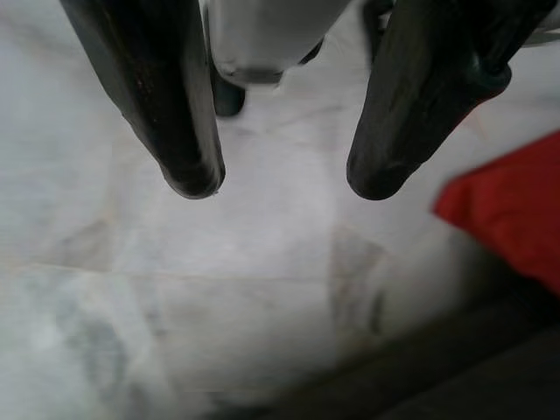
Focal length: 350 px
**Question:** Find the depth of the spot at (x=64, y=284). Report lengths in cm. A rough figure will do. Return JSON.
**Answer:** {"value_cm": 60}

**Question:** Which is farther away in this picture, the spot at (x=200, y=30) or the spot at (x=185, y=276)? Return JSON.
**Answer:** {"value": "spot at (x=185, y=276)"}

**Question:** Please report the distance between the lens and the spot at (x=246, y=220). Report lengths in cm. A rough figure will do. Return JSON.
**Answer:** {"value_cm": 64}

